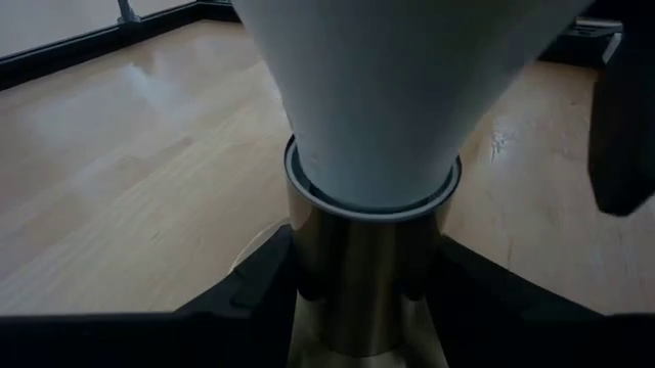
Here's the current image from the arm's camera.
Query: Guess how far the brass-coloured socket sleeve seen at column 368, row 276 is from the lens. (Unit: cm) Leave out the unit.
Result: 7.7
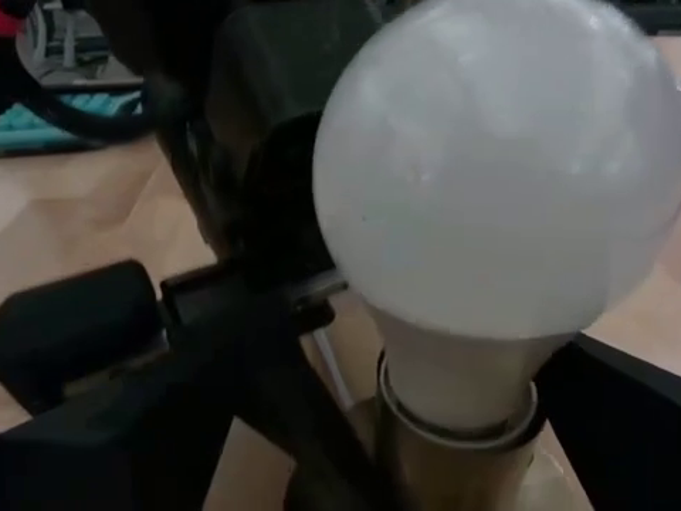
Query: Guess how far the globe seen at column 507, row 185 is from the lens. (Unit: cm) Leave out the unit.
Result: 5.9
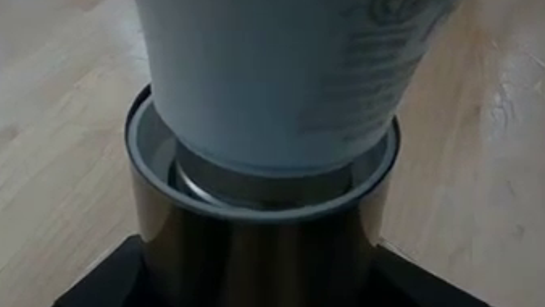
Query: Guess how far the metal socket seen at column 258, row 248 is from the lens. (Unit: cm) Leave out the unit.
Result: 7.0
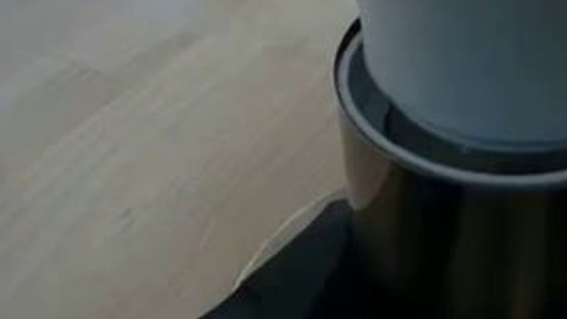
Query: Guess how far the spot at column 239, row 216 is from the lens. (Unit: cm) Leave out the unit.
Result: 16.5
